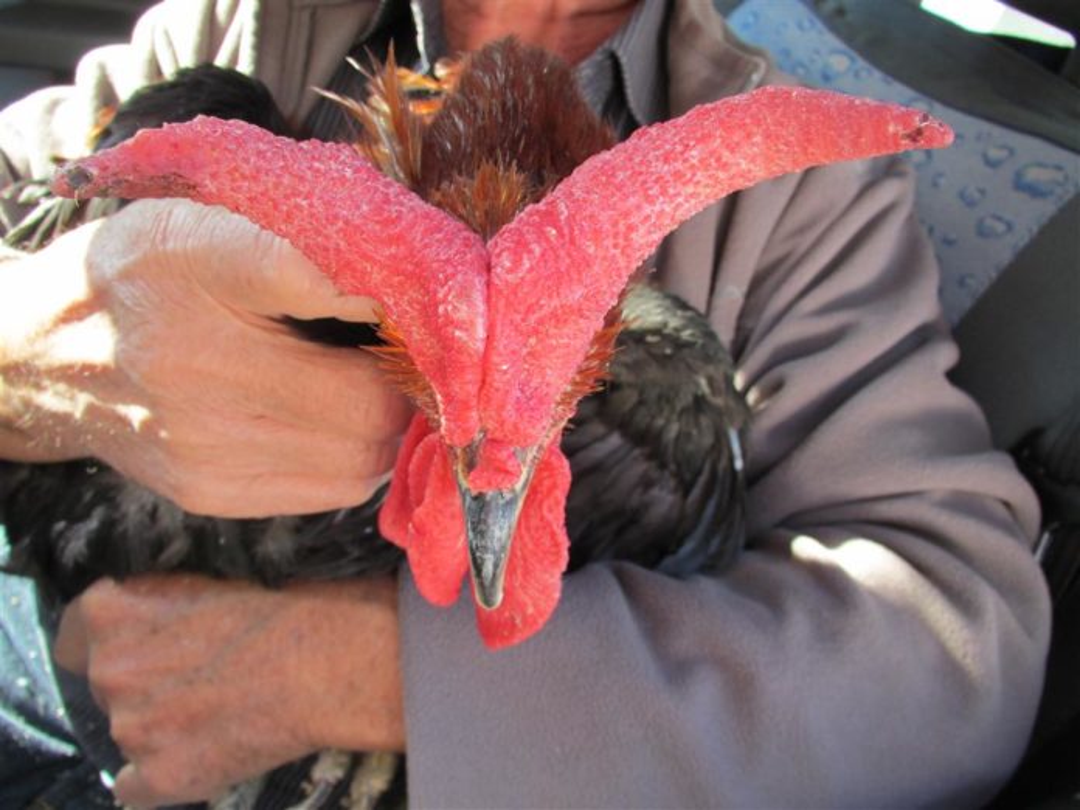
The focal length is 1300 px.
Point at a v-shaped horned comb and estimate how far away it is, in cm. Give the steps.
Pixel: (533, 261)
Edges: (61, 193), (948, 137)
Apparent size = sqrt((948 - 61)**2 + (193 - 137)**2) = 889 px
True size ~ 20.0 cm
Distance from the camera = focal length * true size / apparent size = 1300 * 20.0 / 889 = 29.2 cm
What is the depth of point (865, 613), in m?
0.401
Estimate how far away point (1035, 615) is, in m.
0.426
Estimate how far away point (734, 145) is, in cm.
29.2
